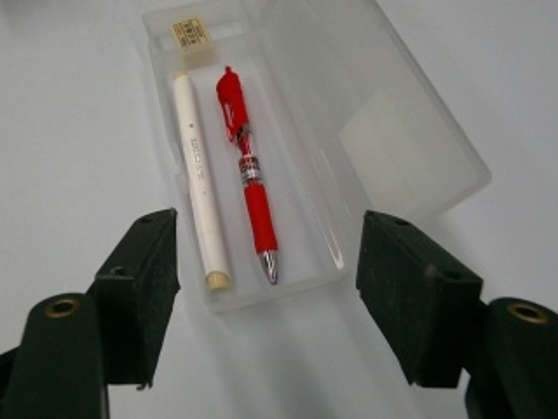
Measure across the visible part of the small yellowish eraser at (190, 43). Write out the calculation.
Actual size ≈ 2.0 cm
Edges: (180, 48), (208, 36)
Apparent size = √((208 − 180)² + (48 − 36)²) = 30 px
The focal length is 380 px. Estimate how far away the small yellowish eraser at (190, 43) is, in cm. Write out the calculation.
Distance from the camera = focal length × actual size / apparent size = 380 × 2.0 / 30 = 25.3 cm
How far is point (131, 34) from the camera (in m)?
0.285
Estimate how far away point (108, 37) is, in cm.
28.4
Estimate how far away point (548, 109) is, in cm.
23.3
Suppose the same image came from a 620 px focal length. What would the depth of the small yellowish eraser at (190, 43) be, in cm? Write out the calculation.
Distance from the camera = focal length × actual size / apparent size = 620 × 2.0 / 30 = 41.3 cm
